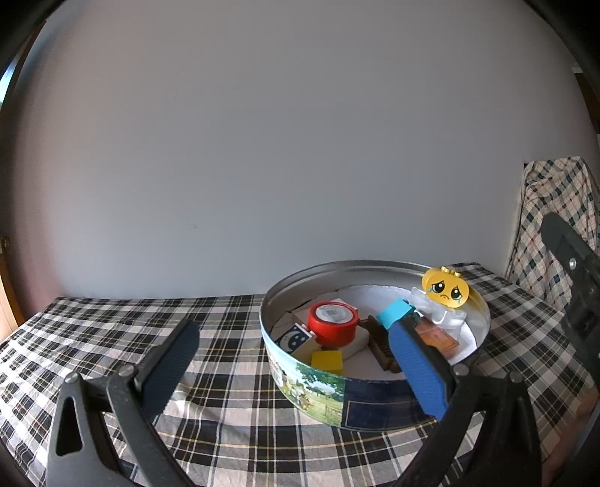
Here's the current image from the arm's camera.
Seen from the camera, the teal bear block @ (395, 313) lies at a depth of 238 millimetres.
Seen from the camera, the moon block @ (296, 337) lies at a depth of 215 millimetres.
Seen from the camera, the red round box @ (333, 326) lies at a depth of 213 millimetres.
